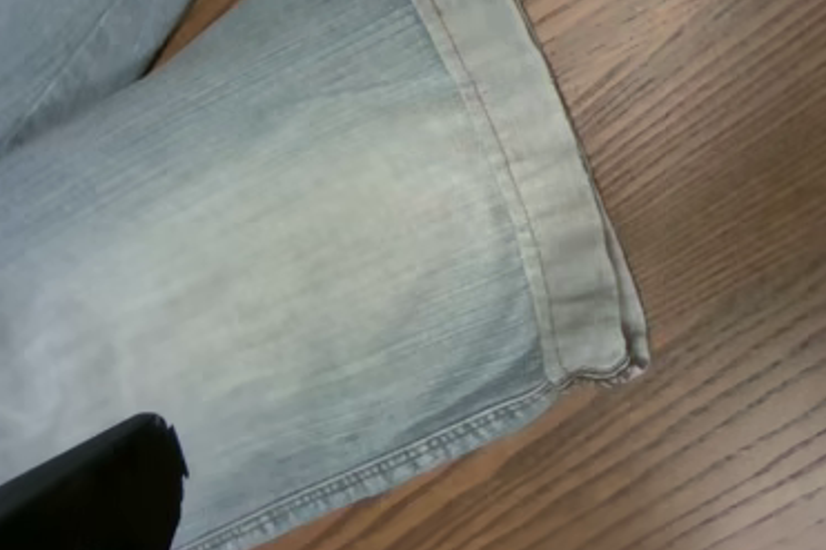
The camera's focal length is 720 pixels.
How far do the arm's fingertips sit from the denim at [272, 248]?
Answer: Around 231 millimeters, I'd say.
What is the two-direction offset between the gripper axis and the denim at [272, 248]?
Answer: Go 103 millimeters left and 75 millimeters down.
